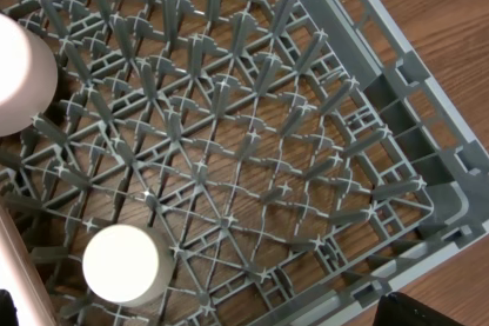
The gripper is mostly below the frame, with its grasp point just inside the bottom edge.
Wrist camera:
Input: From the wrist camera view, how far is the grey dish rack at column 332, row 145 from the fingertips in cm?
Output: 34.6 cm
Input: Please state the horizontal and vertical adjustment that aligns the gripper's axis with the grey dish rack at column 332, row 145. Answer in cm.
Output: 14.1 cm right, then 6.8 cm down
